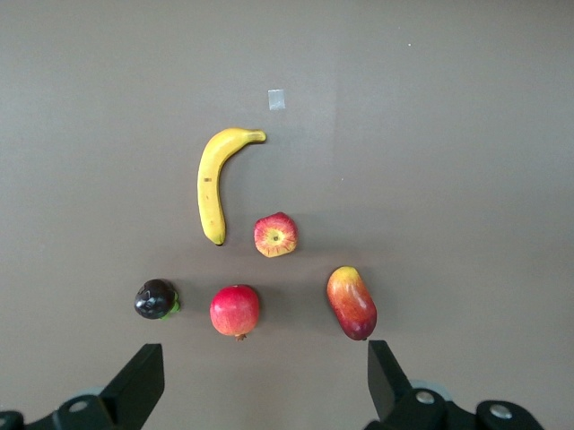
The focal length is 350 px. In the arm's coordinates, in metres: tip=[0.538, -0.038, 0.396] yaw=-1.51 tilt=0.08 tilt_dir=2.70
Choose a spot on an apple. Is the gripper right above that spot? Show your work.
Apple: at (275, 235)
Spot straight below the gripper: (292, 222)
Gap right in the image ≈ -0.024 m
Gap up in the image ≈ -0.017 m
Image right, in the arm's axes = (cos(yaw), sin(yaw)) = (cos(-1.51), sin(-1.51)) = (0.061, -0.998)
Image up, in the arm's axes = (-sin(yaw), cos(yaw)) = (0.998, 0.061)
Move = gap right * image right + gap up * image up = -0.024 * (0.061, -0.998) + (-0.017) * (0.998, 0.061) = (-0.018, 0.023) m
Goal = tip + move = (0.538, -0.038) + (-0.018, 0.023) = (0.520, -0.015) m
Distance to move = sqrt((-0.018)^2 + 0.023^2) = 0.029 m
Lined up (within 0.02 m)? 0.029 >= 0.02, so no
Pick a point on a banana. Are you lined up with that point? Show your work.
Banana: at (213, 179)
Spot straight below the gripper: (292, 222)
Gap right in the image ≈ -0.119 m
Gap up in the image ≈ 0.065 m
Image right, in the arm's axes = (cos(yaw), sin(yaw)) = (cos(-1.51), sin(-1.51)) = (0.061, -0.998)
Image up, in the arm's axes = (-sin(yaw), cos(yaw)) = (0.998, 0.061)
Move = gap right * image right + gap up * image up = -0.119 * (0.061, -0.998) + 0.065 * (0.998, 0.061) = (0.058, 0.123) m
Goal = tip + move = (0.538, -0.038) + (0.058, 0.123) = (0.596, 0.085) m
Distance to move = sqrt(0.058^2 + 0.123^2) = 0.136 m
Lined up (within 0.02 m)? 0.136 >= 0.02, so no
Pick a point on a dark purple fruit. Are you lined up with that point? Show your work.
Dark purple fruit: at (157, 299)
Spot straight below the gripper: (292, 222)
Gap right in the image ≈ -0.213 m
Gap up in the image ≈ -0.118 m
Image right, in the arm's axes = (cos(yaw), sin(yaw)) = (cos(-1.51), sin(-1.51)) = (0.061, -0.998)
Image up, in the arm's axes = (-sin(yaw), cos(yaw)) = (0.998, 0.061)
Move = gap right * image right + gap up * image up = -0.213 * (0.061, -0.998) + (-0.118) * (0.998, 0.061) = (-0.131, 0.205) m
Goal = tip + move = (0.538, -0.038) + (-0.131, 0.205) = (0.407, 0.167) m
Distance to move = sqrt((-0.131)^2 + 0.205^2) = 0.243 m
Lined up (within 0.02 m)? 0.243 >= 0.02, so no
